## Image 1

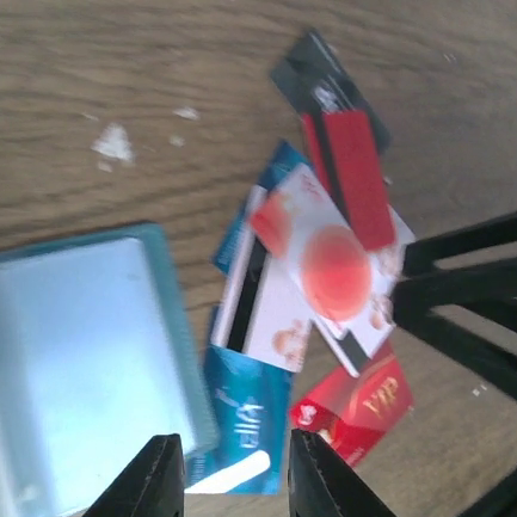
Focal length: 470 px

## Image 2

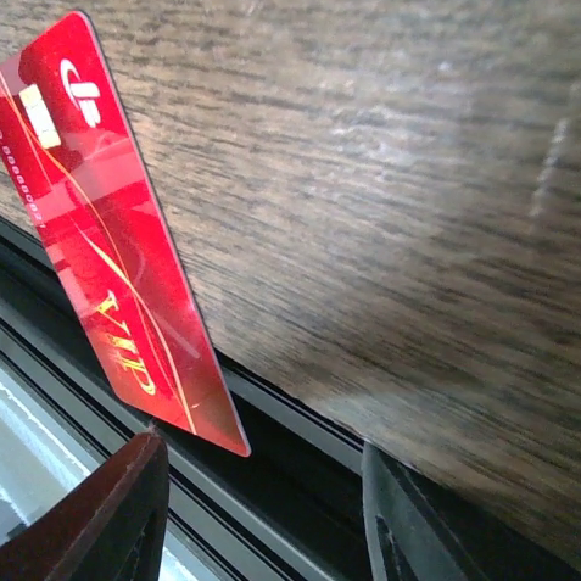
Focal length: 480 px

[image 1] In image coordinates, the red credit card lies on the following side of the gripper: right.
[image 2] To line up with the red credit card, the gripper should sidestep left.
